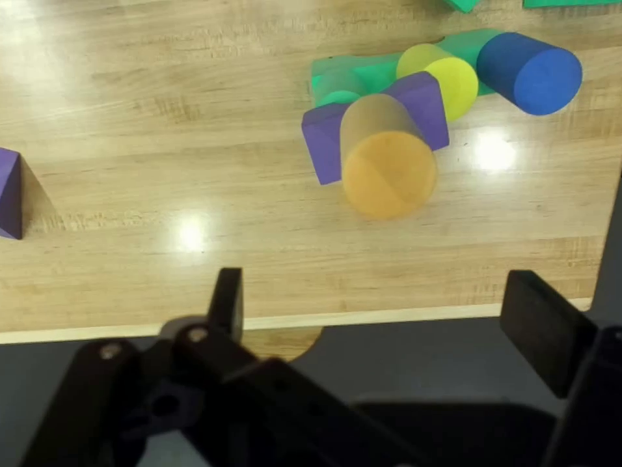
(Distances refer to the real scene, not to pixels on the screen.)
> For the log: distance between pixel (222, 343) and pixel (590, 83)? Roughly is fine.
44 cm
> What's the distance between pixel (574, 271) and pixel (351, 213)? Roughly is fine.
25 cm
> Please compute the straight-line distance between pixel (518, 247) and pixel (530, 396). Roughly is fine.
157 cm
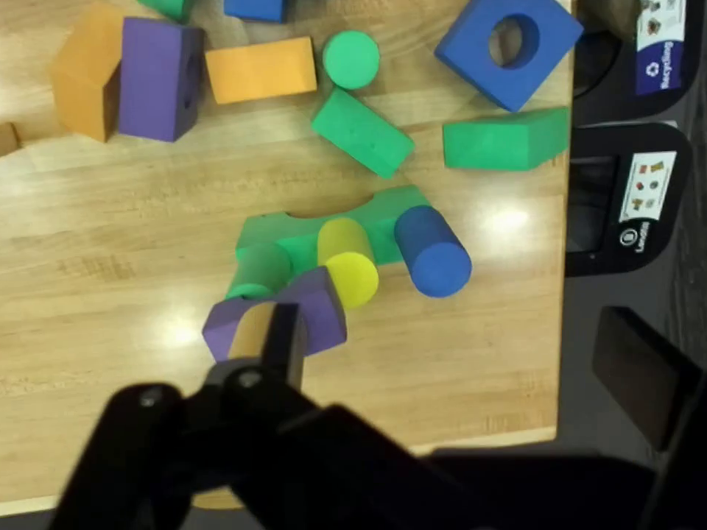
> For the log: distance between pixel (140, 110) and pixel (87, 113)? Roughly is fine.
7 cm
> What's the distance between pixel (157, 344) and pixel (529, 263)? Roughly is fine.
36 cm
> Please compute the straight-line distance between pixel (440, 203) and pixel (67, 424). Roughly is fine.
42 cm
